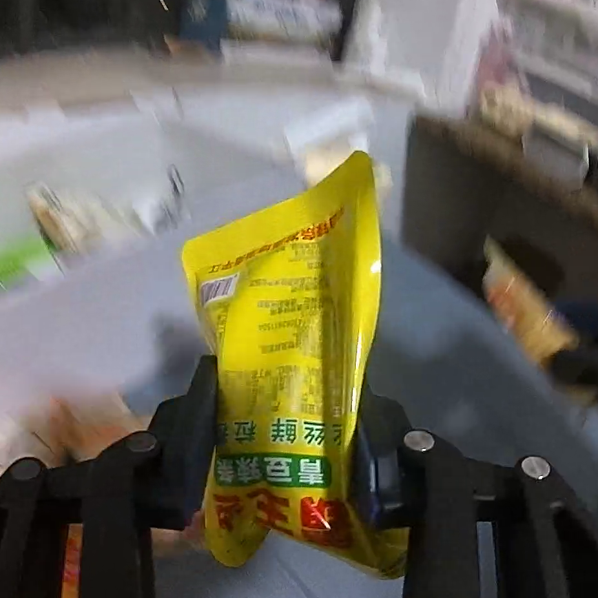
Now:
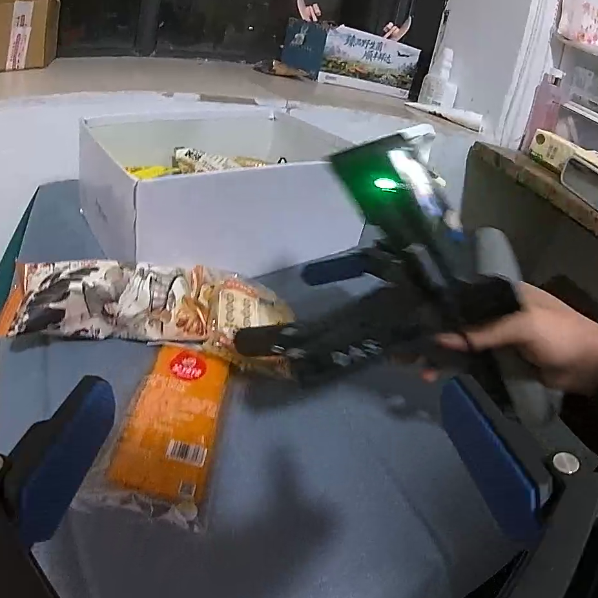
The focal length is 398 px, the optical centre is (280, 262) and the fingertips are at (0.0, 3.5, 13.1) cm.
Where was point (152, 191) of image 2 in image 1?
out of view
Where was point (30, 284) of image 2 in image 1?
out of view
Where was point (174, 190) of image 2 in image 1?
out of view
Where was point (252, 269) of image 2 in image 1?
[139, 373]
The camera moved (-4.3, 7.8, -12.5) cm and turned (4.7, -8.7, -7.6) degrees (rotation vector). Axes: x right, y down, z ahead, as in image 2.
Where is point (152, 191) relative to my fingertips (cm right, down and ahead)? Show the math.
Same point in image 1: out of view, so can't triangulate
Depth ~ 27.1 cm
Right of the camera ~ -9.2 cm
Down from the camera ~ -5.1 cm
From the fingertips = (right, down, depth) - fingertips = (-9.2, -5.1, 27.1) - (0.0, 3.5, 13.1) = (-9.2, -8.6, 14.0) cm
Between the fingers? no
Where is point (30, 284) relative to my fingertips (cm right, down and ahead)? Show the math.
Same point in image 1: out of view, so can't triangulate
Depth ~ 25.0 cm
Right of the camera ~ -18.3 cm
Down from the camera ~ 1.6 cm
From the fingertips = (right, down, depth) - fingertips = (-18.3, 1.6, 25.0) - (0.0, 3.5, 13.1) = (-18.3, -1.9, 11.9) cm
Between the fingers? no
